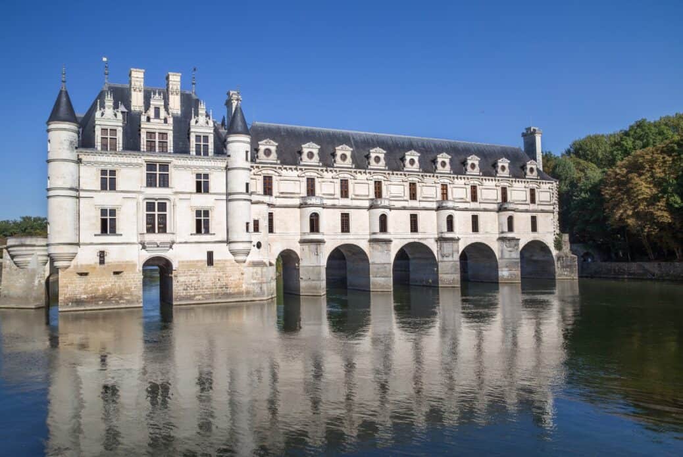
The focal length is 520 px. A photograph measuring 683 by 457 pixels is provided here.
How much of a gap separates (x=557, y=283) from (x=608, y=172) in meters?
13.3

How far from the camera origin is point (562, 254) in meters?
50.9

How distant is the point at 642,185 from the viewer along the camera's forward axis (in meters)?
47.7

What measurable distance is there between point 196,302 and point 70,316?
289 inches

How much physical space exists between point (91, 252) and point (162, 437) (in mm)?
23567

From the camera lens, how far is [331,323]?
1056 inches

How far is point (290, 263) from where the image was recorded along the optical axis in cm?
4231

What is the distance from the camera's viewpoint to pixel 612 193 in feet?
168

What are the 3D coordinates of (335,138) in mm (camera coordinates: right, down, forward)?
(-524, -7558, 43969)

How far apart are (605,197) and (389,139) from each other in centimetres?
2294

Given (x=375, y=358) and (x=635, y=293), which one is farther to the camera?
(x=635, y=293)

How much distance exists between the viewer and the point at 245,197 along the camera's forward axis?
115ft

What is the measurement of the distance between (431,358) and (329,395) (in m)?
5.52

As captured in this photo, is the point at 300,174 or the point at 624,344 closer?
the point at 624,344

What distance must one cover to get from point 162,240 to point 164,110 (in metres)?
8.56

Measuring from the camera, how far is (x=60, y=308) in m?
30.8

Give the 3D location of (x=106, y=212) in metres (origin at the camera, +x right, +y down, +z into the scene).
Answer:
(-14.41, -0.97, 32.12)

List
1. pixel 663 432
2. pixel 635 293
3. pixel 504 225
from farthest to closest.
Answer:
pixel 504 225 → pixel 635 293 → pixel 663 432

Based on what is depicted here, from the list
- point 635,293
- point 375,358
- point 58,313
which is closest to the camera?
point 375,358

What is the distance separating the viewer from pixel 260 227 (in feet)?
123

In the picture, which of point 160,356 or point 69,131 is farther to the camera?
point 69,131

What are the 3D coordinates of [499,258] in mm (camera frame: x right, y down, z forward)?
(14387, 2703, 47875)

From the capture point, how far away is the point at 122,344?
21.5m
